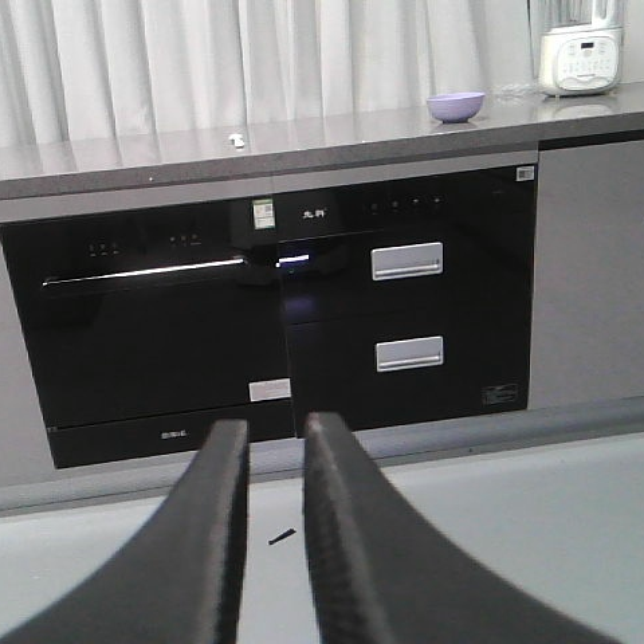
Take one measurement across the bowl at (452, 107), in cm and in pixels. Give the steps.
Actual size ≈ 11.4 cm
Endpoints: (430, 110), (482, 105)
Size in the image = √((482 − 430)² + (110 − 105)²) = 52 px
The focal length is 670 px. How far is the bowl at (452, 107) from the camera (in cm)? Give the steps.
Depth = focal length × actual size ÷ size in the image = 670 × 11.4 ÷ 52 = 146.9 cm
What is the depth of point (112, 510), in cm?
164.3
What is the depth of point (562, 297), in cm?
159.3
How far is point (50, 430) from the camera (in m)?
1.579
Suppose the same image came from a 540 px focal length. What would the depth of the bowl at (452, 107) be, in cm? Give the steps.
Depth = focal length × actual size ÷ size in the image = 540 × 11.4 ÷ 52 = 118.4 cm
